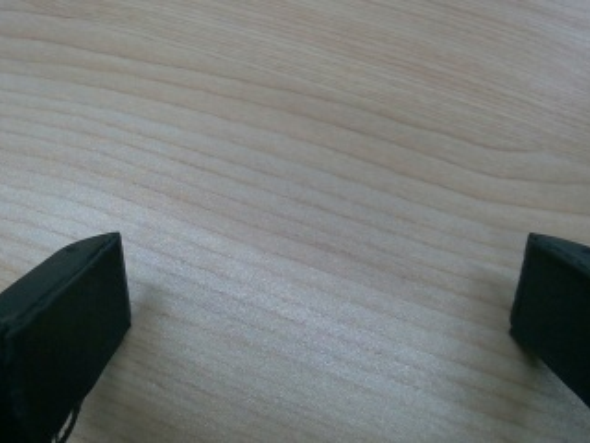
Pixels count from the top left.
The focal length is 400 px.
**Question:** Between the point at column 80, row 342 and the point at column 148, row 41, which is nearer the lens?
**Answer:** Pretty sure it's the point at column 80, row 342.

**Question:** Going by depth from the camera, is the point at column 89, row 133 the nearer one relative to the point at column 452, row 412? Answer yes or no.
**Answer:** no

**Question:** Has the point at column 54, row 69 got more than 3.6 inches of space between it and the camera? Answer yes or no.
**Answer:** yes

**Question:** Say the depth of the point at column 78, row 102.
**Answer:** It's 5.0 inches away.

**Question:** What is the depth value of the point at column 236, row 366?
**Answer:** That's 3.7 inches.

